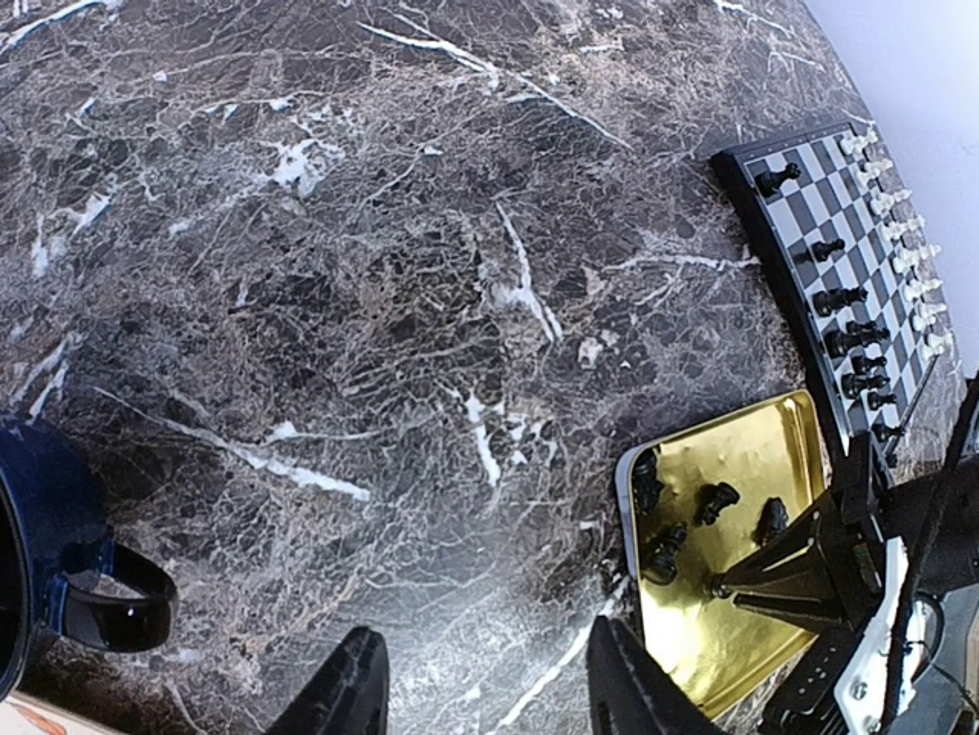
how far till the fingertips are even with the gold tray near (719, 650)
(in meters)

0.106 m.

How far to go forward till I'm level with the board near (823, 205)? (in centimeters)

30.8 cm.

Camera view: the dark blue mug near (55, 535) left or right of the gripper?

Left.

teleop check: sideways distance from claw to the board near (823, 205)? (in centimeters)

Right: 27.5 cm.

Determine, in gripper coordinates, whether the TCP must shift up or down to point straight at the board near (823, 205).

Up.

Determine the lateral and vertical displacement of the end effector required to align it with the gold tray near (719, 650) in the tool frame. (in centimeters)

Right: 14.0 cm, down: 16.8 cm.

